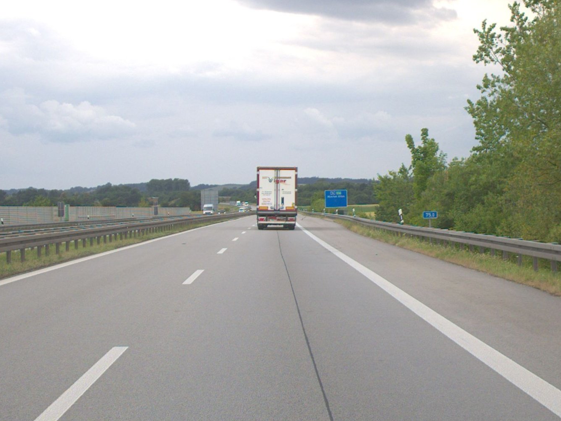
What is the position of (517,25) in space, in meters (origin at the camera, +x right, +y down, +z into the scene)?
(7.99, -6.17, 48.66)

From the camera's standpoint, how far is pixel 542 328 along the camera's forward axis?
17.6 metres

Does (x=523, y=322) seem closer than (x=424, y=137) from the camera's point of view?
Yes

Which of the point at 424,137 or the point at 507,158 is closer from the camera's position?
the point at 507,158

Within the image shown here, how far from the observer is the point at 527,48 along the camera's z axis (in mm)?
47110

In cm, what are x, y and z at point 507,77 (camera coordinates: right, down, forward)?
(751, -437, 4788)

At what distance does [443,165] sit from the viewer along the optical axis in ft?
245

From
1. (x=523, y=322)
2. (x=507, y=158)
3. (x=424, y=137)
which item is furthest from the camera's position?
(x=424, y=137)

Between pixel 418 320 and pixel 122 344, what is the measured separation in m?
4.90

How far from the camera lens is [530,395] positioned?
11382mm

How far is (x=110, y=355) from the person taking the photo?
14199 millimetres

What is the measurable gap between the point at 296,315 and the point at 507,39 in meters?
32.4

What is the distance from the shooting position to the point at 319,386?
1197 centimetres

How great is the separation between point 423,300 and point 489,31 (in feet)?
94.3

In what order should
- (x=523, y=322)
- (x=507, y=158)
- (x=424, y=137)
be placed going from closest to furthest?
(x=523, y=322)
(x=507, y=158)
(x=424, y=137)

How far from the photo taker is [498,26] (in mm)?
49535

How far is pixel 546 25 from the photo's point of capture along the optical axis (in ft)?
158

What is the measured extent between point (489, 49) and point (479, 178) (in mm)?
11362

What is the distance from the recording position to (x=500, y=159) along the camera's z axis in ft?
163

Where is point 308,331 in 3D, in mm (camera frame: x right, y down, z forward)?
(328, 1416, 16936)

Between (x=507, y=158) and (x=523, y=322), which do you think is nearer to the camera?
(x=523, y=322)

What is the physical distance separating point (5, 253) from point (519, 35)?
926 inches

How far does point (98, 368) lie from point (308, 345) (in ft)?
9.25
